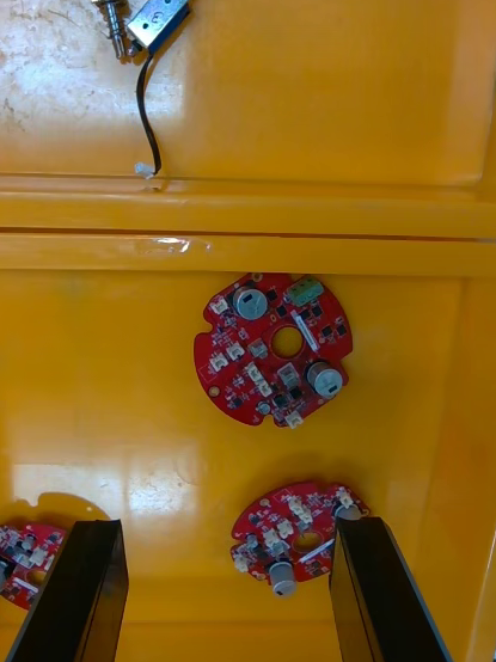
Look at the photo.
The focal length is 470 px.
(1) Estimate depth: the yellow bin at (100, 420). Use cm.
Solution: Somewhere near 28.5 cm.
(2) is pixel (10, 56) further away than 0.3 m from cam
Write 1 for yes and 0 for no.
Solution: 0
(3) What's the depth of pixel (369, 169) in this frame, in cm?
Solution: I'd say 24.8 cm.
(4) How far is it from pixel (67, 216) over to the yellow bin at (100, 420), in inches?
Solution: Roughly 5.6 in.
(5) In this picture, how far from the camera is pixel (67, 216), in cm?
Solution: Approximately 18.5 cm.
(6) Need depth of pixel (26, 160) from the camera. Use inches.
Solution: Somewhere near 9.3 in.
